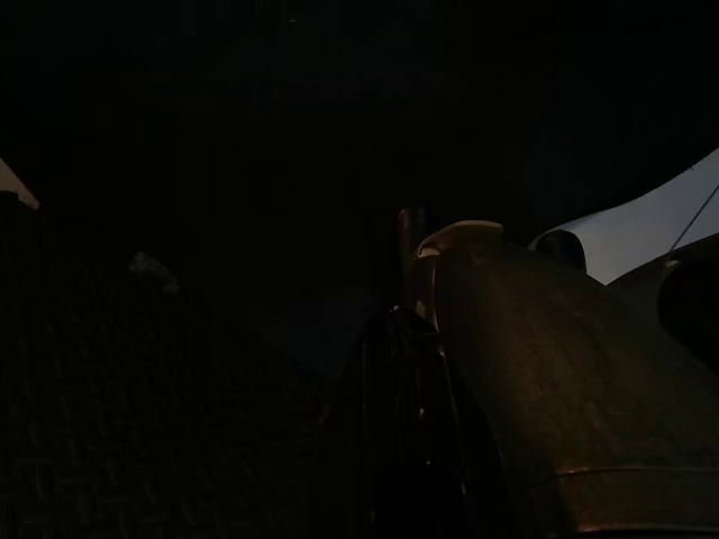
Depth comparison between point (400, 335) and point (666, 277): which is farther? Point (666, 277)
Tell me how far into the scene point (553, 359) sits, measured from the camera. About 11.0 cm
Camera-to-point (561, 414) range? About 9.6 cm
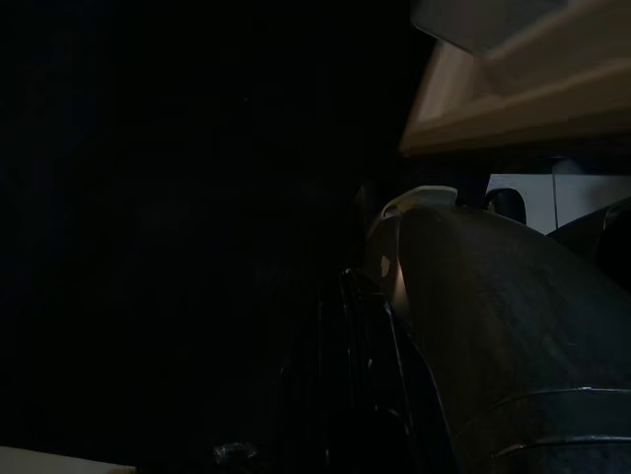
Depth comparison between point (391, 203) and point (545, 208): which is farther? Point (545, 208)
Tell me how far into the scene point (609, 437) sits, measured from the camera. About 9.9 cm
Camera-to-point (548, 222) range? About 61.9 cm
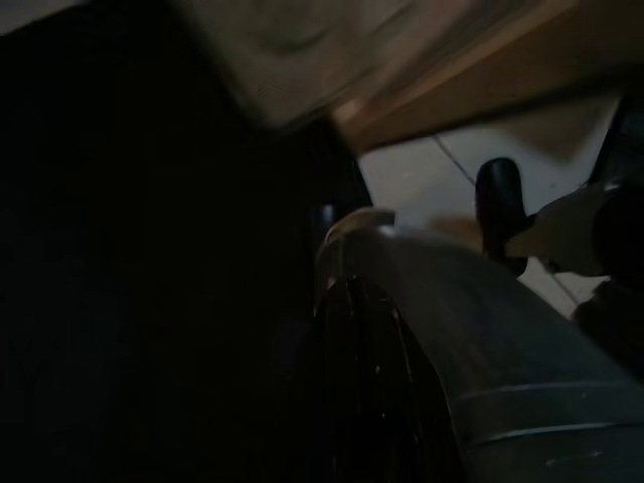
Depth comparison between point (384, 322) and point (565, 187): which is farther? Point (565, 187)
Tell me how far into the scene point (344, 200) sits, measured from the camera. About 62.3 cm
Camera-to-point (531, 199) range? About 67.1 cm
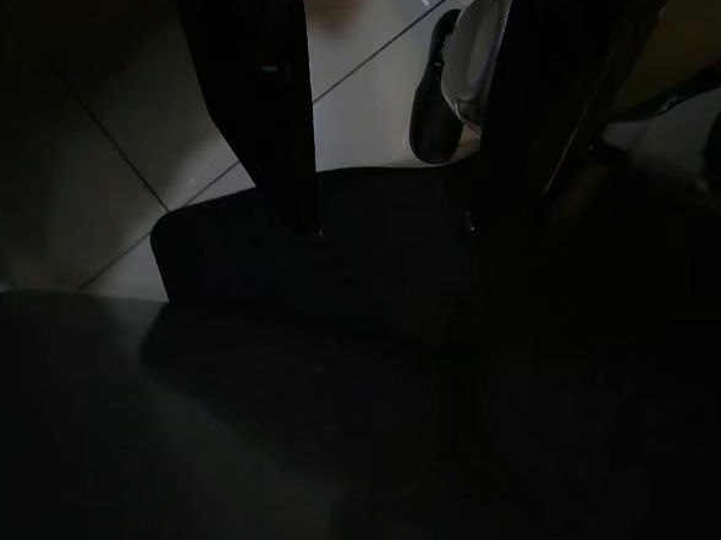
Tell me how far into the scene point (60, 279) sits, measured from the camera. About 63.6 cm
Camera-to-point (361, 51) range? About 60.8 cm
